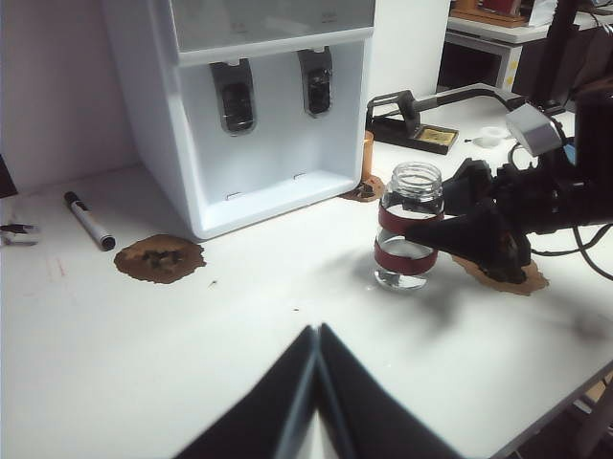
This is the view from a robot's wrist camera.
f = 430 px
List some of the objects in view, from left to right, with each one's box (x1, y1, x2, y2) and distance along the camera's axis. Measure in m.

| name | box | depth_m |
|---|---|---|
| white water dispenser | [104, 0, 375, 239] | 0.471 |
| brown cork coaster | [114, 234, 206, 284] | 0.512 |
| brown cork coaster | [339, 175, 385, 203] | 0.638 |
| brown cork coaster | [452, 255, 549, 296] | 0.476 |
| white plastic cap | [474, 126, 510, 148] | 0.747 |

